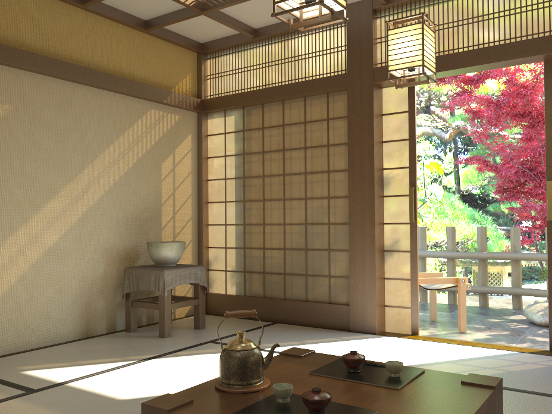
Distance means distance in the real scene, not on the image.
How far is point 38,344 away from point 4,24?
2546mm

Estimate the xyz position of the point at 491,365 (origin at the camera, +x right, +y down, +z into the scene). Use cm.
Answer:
(147, 108, 358)

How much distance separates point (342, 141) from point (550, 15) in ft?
6.35

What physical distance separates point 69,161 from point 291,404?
11.3 ft

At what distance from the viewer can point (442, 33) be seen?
445 cm

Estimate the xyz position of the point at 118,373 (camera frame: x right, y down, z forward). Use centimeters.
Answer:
(-104, 110, 348)

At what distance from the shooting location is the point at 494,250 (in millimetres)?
9954

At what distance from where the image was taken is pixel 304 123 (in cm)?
520

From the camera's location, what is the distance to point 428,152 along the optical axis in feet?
34.2

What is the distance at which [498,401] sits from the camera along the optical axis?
204 cm

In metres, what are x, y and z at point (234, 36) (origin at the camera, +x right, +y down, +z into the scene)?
(-0.45, -1.81, 5.62)

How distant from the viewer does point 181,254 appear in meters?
4.86

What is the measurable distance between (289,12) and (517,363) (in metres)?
2.91

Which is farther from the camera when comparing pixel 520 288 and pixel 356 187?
pixel 520 288

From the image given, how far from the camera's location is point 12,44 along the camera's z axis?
4.17m

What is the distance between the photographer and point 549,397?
2915 mm

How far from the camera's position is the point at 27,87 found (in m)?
4.26

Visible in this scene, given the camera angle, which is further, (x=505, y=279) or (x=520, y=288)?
(x=505, y=279)

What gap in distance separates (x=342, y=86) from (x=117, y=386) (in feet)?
10.5

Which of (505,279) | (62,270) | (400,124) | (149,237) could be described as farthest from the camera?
(505,279)

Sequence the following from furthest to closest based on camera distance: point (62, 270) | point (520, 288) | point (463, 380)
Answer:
point (520, 288), point (62, 270), point (463, 380)

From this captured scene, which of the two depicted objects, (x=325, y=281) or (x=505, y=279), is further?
(x=505, y=279)

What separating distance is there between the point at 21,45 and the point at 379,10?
3.05 meters
